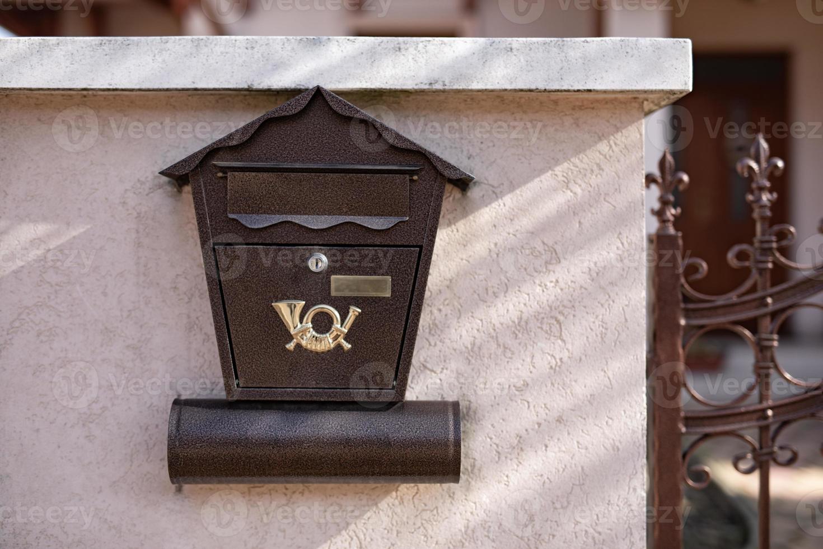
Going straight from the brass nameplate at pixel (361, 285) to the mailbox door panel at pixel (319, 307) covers 5.6 centimeters.
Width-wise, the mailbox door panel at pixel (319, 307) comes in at 21.4 centimeters.
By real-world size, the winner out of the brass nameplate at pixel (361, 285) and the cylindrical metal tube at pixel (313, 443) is the cylindrical metal tube.
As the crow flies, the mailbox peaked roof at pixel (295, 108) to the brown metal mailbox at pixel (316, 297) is 22.6 centimeters.
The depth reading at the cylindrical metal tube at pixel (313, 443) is 103.9 centimeters.
